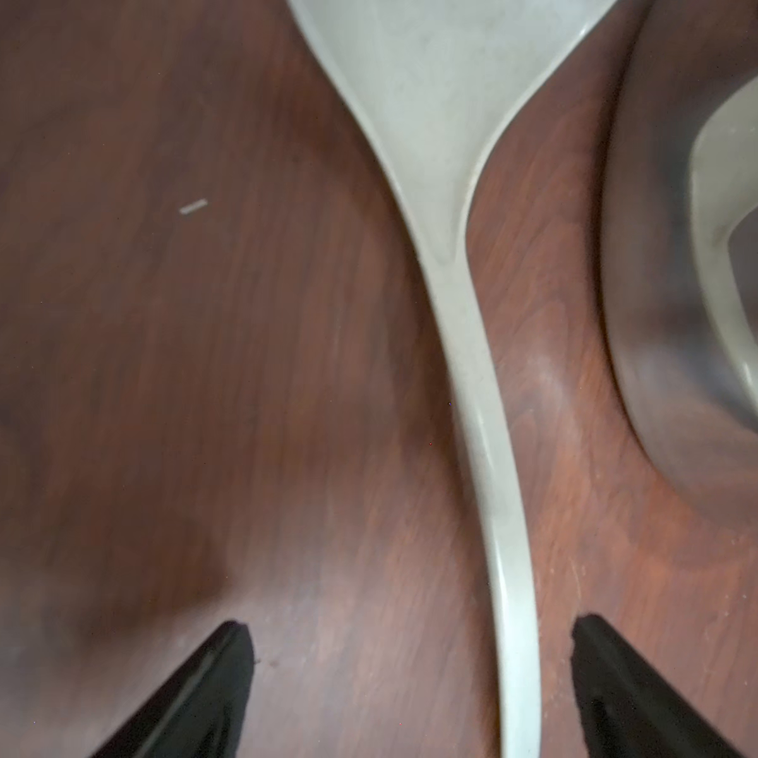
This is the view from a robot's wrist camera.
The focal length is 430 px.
how do i move the hand so it points straight at the spoon at (x=434, y=69), left/right and up/down
Answer in centimeters. Right: 0.5cm / up: 10.7cm.
how far in front of the tool tip is the spoon at (x=434, y=69), along the approach
Answer in centimeters. Approx. 7.0cm.
